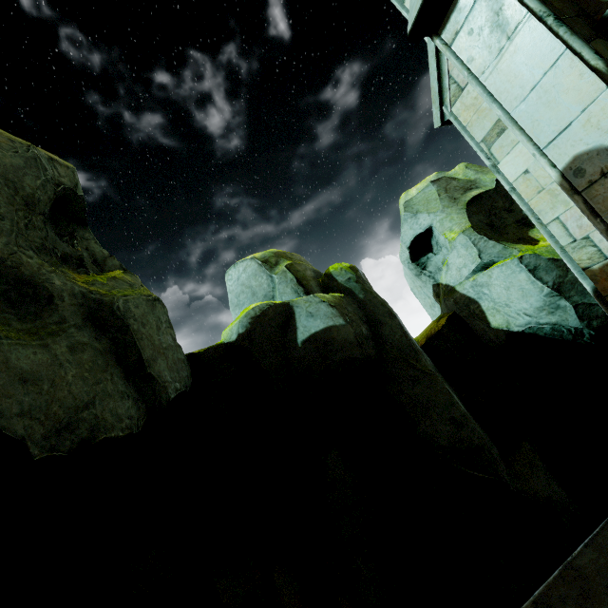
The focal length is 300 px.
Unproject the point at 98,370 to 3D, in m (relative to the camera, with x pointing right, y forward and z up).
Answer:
(-2.25, 3.32, -0.72)

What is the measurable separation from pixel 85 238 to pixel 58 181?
1.11 m

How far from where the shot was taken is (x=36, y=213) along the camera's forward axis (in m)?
3.52

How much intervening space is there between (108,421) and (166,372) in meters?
1.09

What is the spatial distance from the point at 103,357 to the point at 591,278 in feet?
21.1

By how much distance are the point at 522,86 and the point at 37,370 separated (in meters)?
5.41

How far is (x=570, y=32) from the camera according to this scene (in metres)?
2.65

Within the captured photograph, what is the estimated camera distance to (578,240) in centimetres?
426

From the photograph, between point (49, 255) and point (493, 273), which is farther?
point (493, 273)

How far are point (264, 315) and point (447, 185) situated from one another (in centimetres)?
594

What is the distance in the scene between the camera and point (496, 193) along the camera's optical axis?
7.46m

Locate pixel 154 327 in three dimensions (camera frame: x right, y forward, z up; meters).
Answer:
(-2.12, 4.31, -0.33)

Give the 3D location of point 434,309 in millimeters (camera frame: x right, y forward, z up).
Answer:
(4012, 9336, -160)

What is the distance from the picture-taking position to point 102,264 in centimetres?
493

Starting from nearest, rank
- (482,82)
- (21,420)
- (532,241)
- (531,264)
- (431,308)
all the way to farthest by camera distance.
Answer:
(21,420)
(482,82)
(531,264)
(532,241)
(431,308)

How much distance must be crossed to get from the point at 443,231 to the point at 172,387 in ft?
21.8

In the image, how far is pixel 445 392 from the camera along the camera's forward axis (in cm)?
525

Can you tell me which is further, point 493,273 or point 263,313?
point 493,273

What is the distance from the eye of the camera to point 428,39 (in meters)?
5.09

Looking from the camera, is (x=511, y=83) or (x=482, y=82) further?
(x=482, y=82)

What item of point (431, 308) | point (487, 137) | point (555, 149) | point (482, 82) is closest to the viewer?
point (555, 149)

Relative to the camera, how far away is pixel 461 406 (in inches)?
205

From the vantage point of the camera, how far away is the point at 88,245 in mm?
4871
